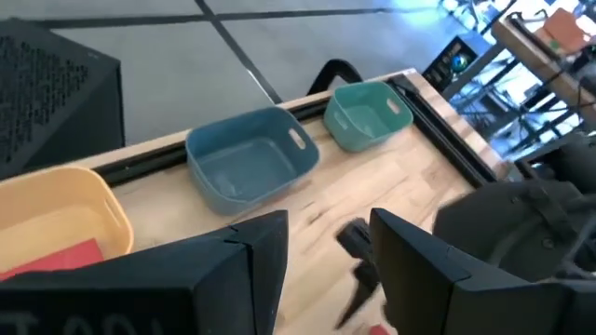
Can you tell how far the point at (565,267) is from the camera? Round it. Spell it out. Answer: sixteen centimetres
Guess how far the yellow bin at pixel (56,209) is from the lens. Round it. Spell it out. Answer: twenty-eight centimetres
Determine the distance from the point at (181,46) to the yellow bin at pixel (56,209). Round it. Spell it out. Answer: one hundred sixty-nine centimetres
